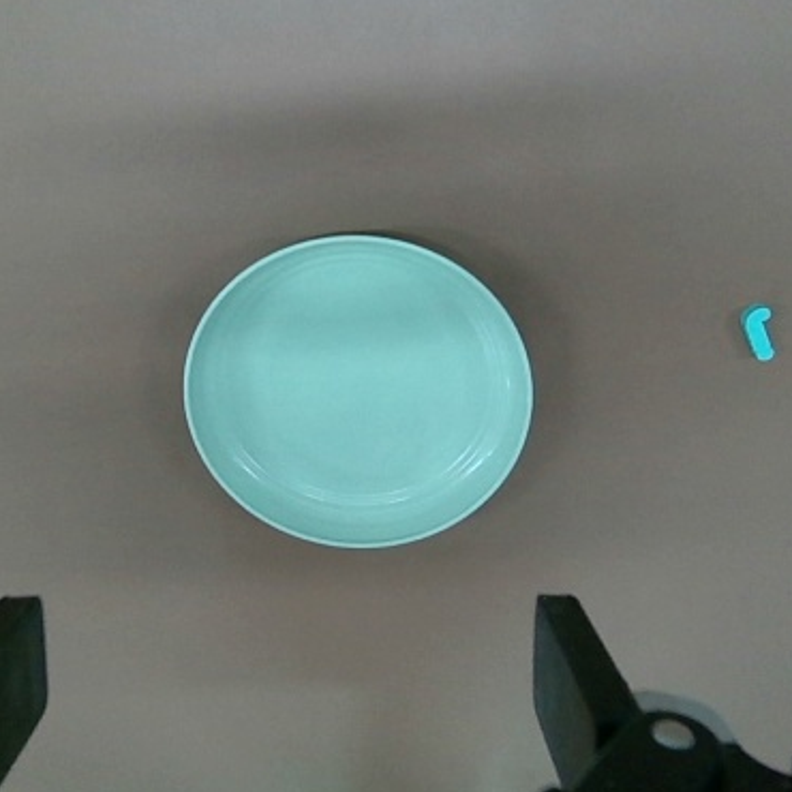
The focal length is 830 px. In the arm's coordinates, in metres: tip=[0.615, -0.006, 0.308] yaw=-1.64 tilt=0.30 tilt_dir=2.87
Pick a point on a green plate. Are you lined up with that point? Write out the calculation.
Green plate: pixel (360, 382)
Going straight down, the gripper lands at: (360, 197)
Gap right in the picture ≈ -0.001 m
Gap up in the picture ≈ -0.110 m
Picture right, in the arm's axes = (cos(yaw), sin(yaw)) = (cos(-1.64), sin(-1.64)) = (-0.069, -0.998)
Picture up, in the arm's axes = (-sin(yaw), cos(yaw)) = (0.998, -0.069)
Move = gap right × picture right + gap up × picture up = -0.001 × (-0.069, -0.998) + (-0.110) × (0.998, -0.069) = (-0.110, 0.009) m
Goal = tip + move = (0.615, -0.006) + (-0.110, 0.009) = (0.505, 0.003) m
Length of the move = √((-0.110)² + 0.009²) = 0.110 m
Lined up (within 0.02 m)? 0.110 ≥ 0.02, so no
